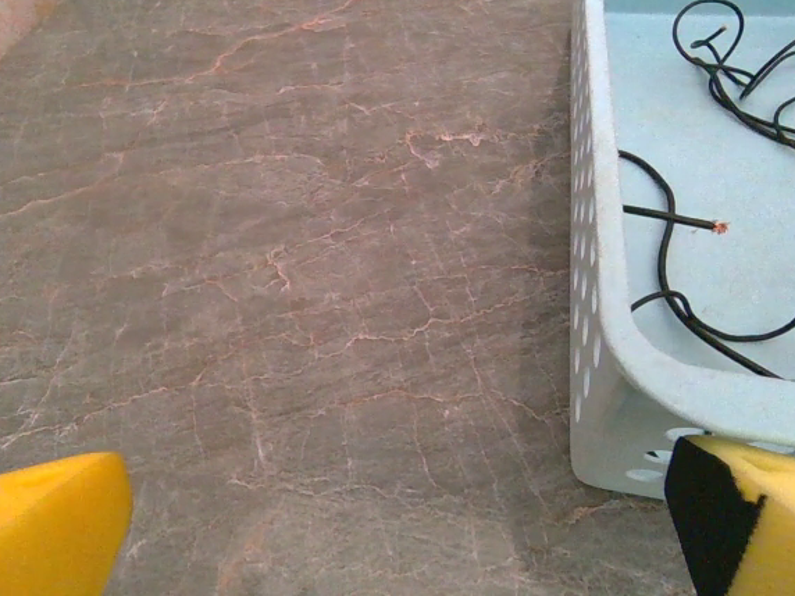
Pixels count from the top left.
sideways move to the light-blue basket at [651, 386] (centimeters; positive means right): +4
